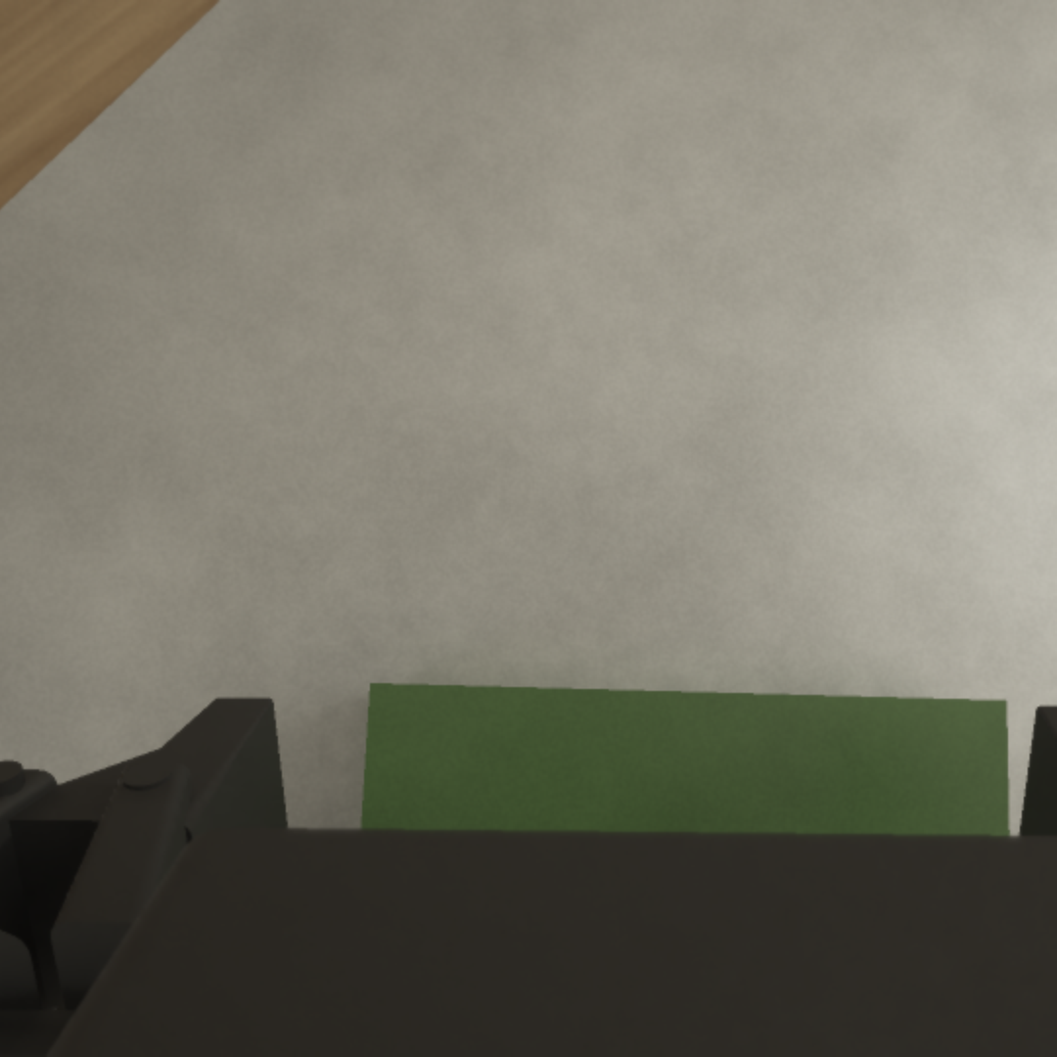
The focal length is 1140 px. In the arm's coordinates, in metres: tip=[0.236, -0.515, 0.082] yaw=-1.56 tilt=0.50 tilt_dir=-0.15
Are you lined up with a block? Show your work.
Block: pixel (682, 762)
Where the gripper would land: (633, 767)
Gap right in the picture ~ 0.008 m
Gap up in the picture ~ 0.001 m
Picture right, in the arm's axes = (cos(yaw), sin(yaw)) = (cos(-1.56), sin(-1.56)) = (0.011, -1.000)
Picture up, in the arm's axes = (-sin(yaw), cos(yaw)) = (1.000, 0.011)
Move = gap right * picture right + gap up * picture up = 0.008 * (0.011, -1.000) + 0.001 * (1.000, 0.011) = (0.001, -0.008) m
Target = tip + move = (0.236, -0.515) + (0.001, -0.008) = (0.237, -0.523) m
Distance to move = sqrt(0.001**2 + (-0.008)**2) = 0.008 m
Lined up (within 0.02 m)? 0.008 < 0.02, so yes
